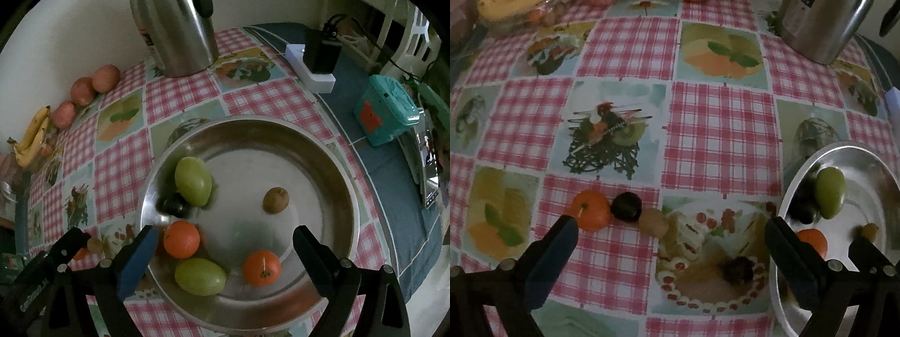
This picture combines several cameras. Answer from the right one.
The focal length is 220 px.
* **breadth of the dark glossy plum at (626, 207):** 0.027 m
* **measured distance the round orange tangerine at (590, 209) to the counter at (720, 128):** 0.150 m
